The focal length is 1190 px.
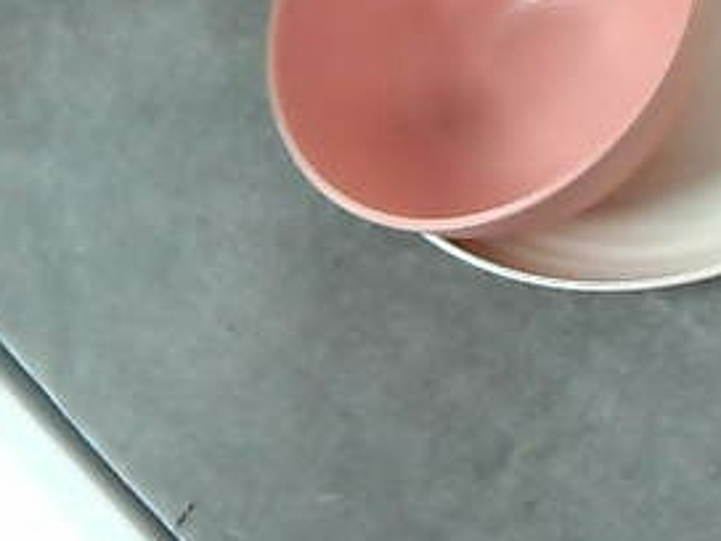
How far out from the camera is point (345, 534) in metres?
0.344

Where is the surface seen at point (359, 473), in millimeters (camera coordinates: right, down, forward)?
(0, 59, 348)

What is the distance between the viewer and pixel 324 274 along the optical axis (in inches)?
14.77

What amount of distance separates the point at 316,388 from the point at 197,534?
0.059m

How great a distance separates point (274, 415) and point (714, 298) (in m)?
0.138

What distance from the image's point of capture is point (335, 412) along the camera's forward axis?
14.09 inches

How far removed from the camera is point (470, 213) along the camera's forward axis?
32.3cm

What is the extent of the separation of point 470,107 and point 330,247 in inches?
2.46

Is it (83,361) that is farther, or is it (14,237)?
(14,237)

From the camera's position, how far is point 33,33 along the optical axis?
47.1cm

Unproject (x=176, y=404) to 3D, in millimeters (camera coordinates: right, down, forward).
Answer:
(-59, 43, 387)

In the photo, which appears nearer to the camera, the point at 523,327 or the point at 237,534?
the point at 523,327

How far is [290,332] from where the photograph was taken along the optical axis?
14.75 inches

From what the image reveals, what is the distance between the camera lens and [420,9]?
36.0cm

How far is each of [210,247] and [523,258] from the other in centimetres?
11.9

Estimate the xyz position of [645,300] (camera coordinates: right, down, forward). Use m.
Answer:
(0.077, 0.008, 0.321)

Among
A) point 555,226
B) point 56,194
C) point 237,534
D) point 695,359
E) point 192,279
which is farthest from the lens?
point 56,194

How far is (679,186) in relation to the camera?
1.049 feet

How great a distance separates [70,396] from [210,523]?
0.076m

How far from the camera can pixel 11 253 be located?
0.443m

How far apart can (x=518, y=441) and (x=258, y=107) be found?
152 millimetres

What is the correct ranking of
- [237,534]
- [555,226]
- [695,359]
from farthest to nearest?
1. [237,534]
2. [555,226]
3. [695,359]

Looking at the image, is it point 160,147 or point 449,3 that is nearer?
point 449,3
